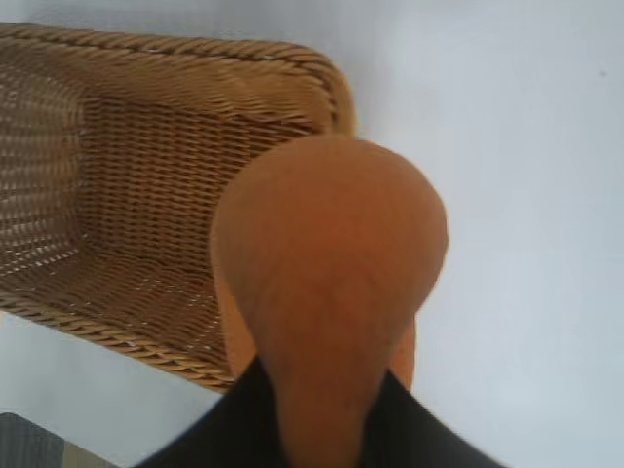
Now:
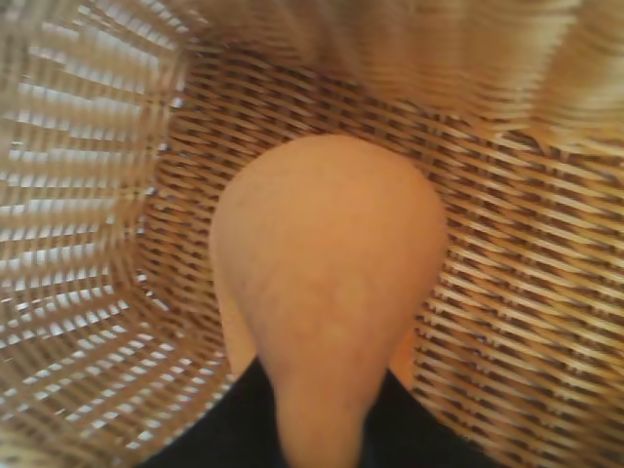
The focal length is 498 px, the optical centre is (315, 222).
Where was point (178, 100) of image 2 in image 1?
[83, 131]
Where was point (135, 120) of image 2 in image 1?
[59, 145]
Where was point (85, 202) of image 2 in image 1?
[41, 196]
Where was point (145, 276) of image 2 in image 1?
[87, 234]
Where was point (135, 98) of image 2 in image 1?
[56, 133]
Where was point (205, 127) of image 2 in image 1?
[99, 142]
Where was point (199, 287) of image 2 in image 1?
[115, 231]
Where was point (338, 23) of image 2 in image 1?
[133, 78]
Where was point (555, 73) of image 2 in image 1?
[219, 85]
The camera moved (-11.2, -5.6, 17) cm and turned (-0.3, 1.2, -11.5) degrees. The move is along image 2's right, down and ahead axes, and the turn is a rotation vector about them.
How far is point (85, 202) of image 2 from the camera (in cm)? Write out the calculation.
In image 1: (41, 196)
Lens distortion: small
Without the rotation = (41, 196) rotated by (0.3, -1.2, 11.5) degrees = (38, 137)
Disparity in y = 137 - 202 = -65 px
Pixels from centre = 137 - 222 = -85 px
Depth = (focal length · move down - pixels from centre · move ahead) / disparity = (498 · (-5.6) - (-85) · 17) / (-65) = (-2788.8 - (-1445)) / (-65) = -1343.8 / (-65) = 20.7 cm
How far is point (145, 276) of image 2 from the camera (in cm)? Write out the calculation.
In image 1: (87, 234)
Lens distortion: small
Without the rotation = (87, 234) rotated by (0.3, -1.2, 11.5) degrees = (77, 184)
Disparity in y = 184 - 276 = -92 px
Pixels from centre = 184 - 222 = -38 px
Depth = (focal length · move down - pixels from centre · move ahead) / disparity = (498 · (-5.6) - (-38) · 17) / (-92) = (-2788.8 - (-646)) / (-92) = -2142.8 / (-92) = 23.3 cm
